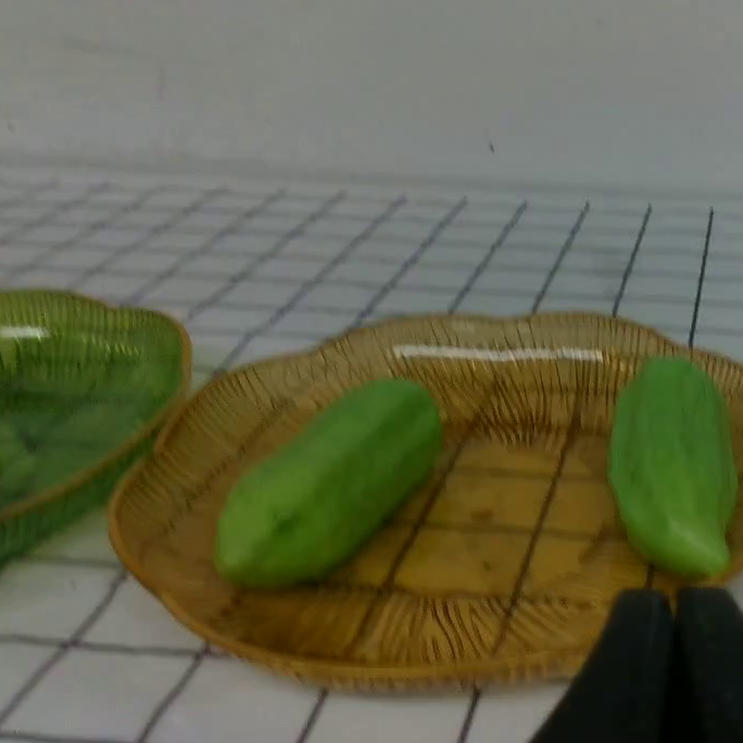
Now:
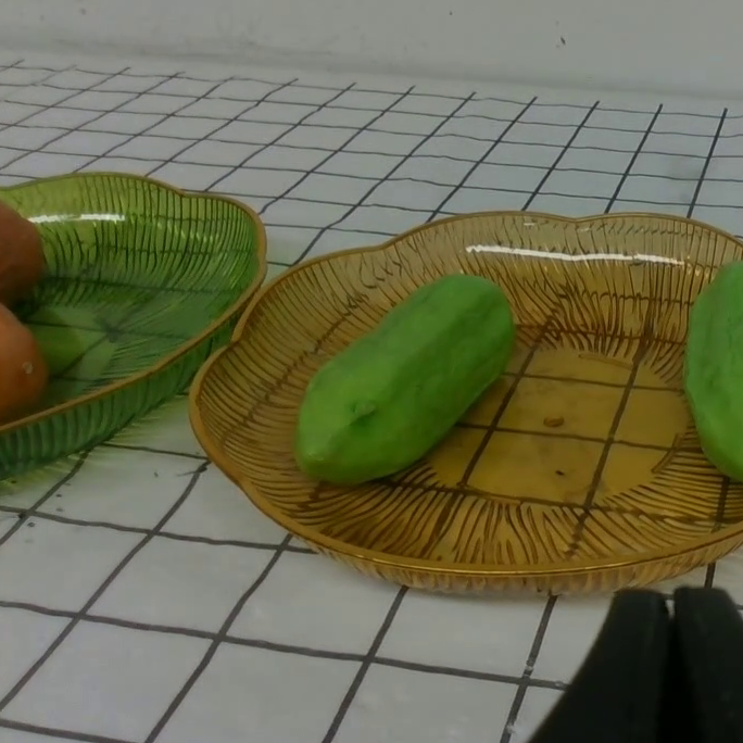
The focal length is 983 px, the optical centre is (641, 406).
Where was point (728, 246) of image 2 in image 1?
[651, 341]
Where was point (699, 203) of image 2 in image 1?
[625, 297]
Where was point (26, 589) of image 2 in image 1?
out of view
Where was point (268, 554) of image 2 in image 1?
[187, 662]
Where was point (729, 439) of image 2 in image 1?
[652, 527]
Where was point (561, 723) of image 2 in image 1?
on the gripper
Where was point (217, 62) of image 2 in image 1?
[148, 175]
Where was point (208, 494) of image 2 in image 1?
[127, 602]
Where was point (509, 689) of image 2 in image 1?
out of view
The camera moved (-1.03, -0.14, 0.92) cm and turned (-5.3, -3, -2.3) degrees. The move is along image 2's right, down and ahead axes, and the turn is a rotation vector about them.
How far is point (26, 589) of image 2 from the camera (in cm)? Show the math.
Same point in image 1: out of view, so can't triangulate
Estimated depth ≈ 32.5 cm
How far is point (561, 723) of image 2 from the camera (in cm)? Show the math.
Same point in image 1: it moves with the camera, so can't triangulate
Estimated depth ≈ 8.4 cm
